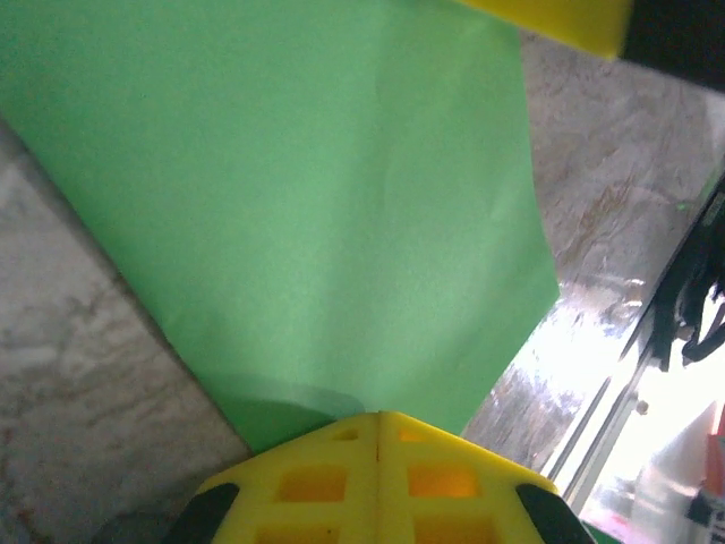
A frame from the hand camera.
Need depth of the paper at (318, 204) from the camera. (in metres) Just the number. 0.074
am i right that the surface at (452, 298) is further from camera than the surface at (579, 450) no
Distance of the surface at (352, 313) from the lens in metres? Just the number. 0.085
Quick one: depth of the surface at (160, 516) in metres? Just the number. 0.065
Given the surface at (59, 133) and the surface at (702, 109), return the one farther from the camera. surface at (702, 109)
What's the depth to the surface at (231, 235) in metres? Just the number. 0.064
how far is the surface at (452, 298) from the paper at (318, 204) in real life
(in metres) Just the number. 0.047
